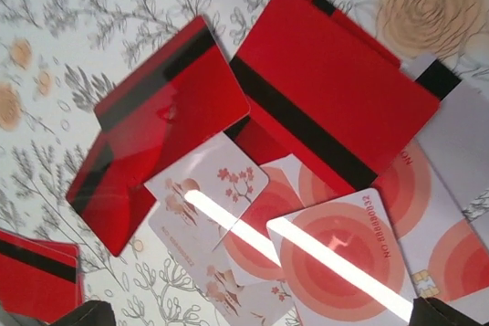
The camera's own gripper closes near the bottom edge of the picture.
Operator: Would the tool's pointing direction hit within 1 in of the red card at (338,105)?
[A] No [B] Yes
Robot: A
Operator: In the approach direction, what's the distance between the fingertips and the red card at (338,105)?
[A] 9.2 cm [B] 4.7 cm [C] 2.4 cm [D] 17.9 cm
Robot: A
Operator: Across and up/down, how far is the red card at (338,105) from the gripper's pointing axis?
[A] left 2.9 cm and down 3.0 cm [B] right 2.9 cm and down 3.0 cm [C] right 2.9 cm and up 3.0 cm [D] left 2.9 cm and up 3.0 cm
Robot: C
